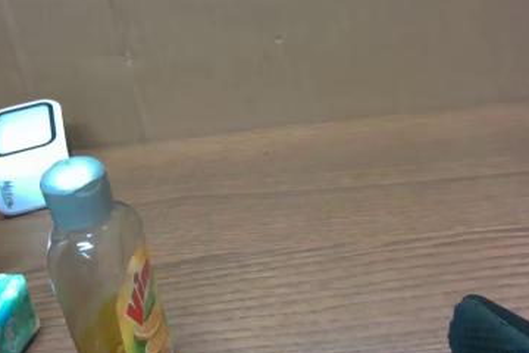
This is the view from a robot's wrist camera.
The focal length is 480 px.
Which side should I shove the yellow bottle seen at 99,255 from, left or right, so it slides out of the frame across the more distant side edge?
Left.
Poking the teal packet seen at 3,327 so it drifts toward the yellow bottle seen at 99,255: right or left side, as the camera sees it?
Left.
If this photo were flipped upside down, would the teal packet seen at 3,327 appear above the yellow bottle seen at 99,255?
Yes.
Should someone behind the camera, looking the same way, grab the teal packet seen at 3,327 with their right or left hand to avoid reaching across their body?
Left.
